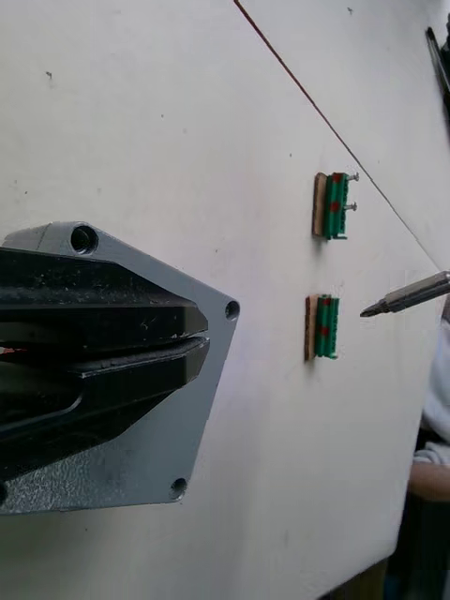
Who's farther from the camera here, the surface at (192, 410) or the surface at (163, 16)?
the surface at (163, 16)
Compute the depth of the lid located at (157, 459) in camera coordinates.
5.0 inches
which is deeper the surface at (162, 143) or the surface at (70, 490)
the surface at (162, 143)
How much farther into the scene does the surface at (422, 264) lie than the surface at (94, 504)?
13.6 inches
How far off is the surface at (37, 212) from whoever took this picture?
5.6 inches
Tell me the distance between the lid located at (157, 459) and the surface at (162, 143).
5.5 inches
